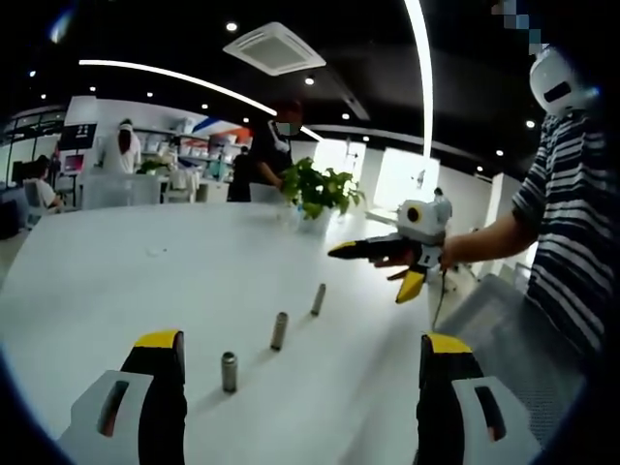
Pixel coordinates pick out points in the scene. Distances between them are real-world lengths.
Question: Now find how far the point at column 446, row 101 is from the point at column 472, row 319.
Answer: 377.0 cm.

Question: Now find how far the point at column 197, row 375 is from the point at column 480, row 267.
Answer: 489.8 cm.

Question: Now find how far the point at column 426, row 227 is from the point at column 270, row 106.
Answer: 543.8 cm.

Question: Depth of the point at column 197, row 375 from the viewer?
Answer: 16.4 cm.

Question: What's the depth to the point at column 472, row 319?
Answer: 25.7 cm.

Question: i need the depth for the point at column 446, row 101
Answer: 225.2 cm.

